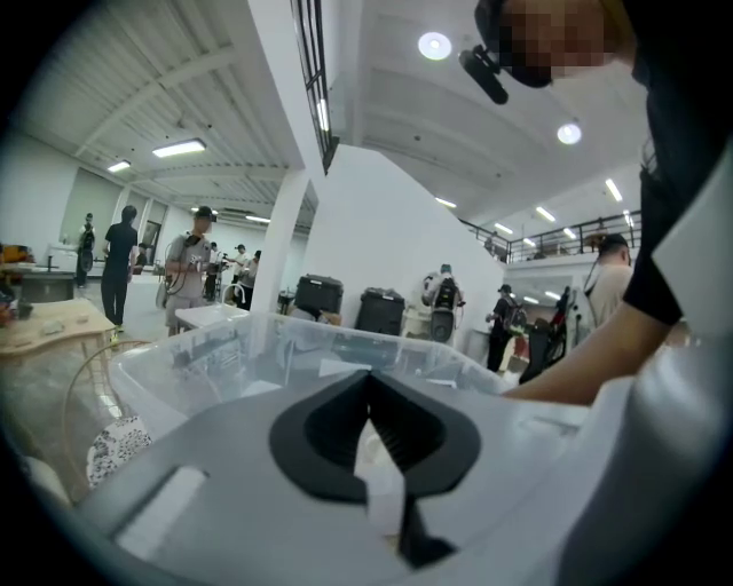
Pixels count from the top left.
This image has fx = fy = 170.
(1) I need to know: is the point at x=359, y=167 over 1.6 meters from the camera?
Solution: yes
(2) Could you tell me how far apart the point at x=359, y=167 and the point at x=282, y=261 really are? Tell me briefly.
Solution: My estimate is 2.33 meters.
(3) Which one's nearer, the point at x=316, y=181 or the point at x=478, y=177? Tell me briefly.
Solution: The closer one is the point at x=316, y=181.
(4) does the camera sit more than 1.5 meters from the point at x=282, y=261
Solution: yes
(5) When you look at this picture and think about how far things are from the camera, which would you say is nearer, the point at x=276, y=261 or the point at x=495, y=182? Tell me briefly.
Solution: Going with the point at x=276, y=261.
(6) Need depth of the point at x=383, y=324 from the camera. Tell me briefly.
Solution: Looks like 2.12 meters.
